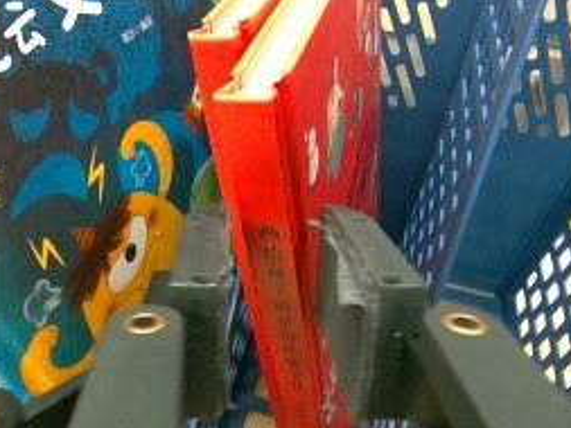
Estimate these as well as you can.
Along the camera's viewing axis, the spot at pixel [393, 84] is 0.288 m out.
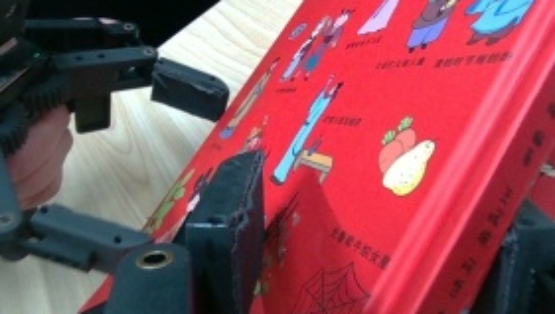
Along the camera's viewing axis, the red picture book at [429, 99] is 0.078 m out.
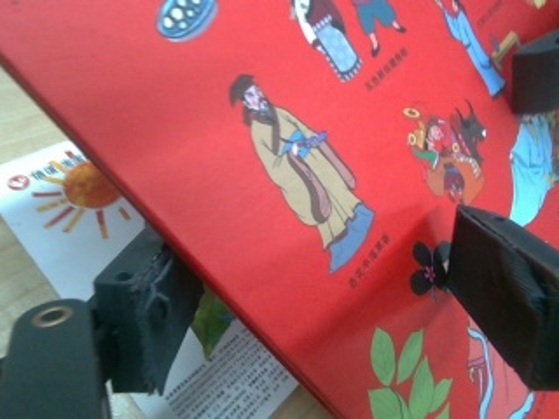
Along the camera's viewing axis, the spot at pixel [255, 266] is 0.074 m out.
